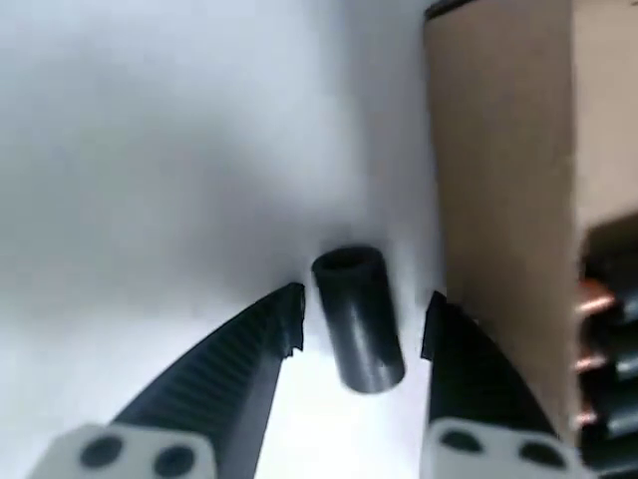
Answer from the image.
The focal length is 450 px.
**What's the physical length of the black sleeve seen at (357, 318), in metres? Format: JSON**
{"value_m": 0.044}

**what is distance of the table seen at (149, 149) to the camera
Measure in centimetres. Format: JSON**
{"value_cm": 11.0}

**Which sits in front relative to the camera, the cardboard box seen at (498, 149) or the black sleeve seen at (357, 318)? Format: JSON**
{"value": "cardboard box"}

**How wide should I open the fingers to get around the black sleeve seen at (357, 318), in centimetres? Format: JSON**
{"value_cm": 2.0}

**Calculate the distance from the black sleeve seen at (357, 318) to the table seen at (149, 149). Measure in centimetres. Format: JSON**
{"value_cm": 6.9}

